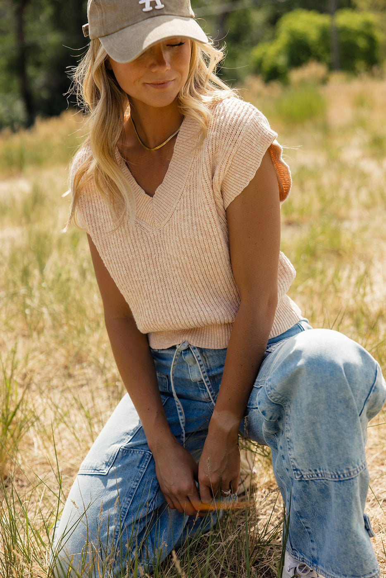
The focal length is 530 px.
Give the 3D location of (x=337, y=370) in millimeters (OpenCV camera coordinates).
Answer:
(280, 157, 1022)

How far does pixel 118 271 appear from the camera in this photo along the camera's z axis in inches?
60.1

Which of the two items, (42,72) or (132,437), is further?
(42,72)

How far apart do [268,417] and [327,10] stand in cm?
3143

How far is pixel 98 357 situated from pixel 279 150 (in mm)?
1432

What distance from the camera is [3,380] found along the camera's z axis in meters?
2.04

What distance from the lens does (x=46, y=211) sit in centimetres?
475

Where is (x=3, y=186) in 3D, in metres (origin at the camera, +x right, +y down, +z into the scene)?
(-2.46, -1.34, 6.90)

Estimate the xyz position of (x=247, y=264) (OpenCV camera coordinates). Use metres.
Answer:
(0.14, -0.06, 1.34)

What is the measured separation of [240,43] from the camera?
28.2 meters

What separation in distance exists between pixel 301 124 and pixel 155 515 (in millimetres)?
6993

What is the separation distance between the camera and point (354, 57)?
66.7ft

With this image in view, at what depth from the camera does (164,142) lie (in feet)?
4.91

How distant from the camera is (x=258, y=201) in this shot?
1.32m

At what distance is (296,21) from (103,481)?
22356mm

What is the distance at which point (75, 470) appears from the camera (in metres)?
1.81

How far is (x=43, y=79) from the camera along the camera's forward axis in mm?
22172

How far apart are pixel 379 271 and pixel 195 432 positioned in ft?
6.14

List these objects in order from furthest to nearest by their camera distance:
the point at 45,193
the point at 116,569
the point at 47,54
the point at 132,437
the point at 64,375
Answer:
the point at 47,54
the point at 45,193
the point at 64,375
the point at 132,437
the point at 116,569

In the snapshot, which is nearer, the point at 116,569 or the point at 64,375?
the point at 116,569

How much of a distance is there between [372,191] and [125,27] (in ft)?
11.0

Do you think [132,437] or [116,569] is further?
[132,437]

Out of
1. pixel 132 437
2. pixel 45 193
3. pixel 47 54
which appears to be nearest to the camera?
pixel 132 437
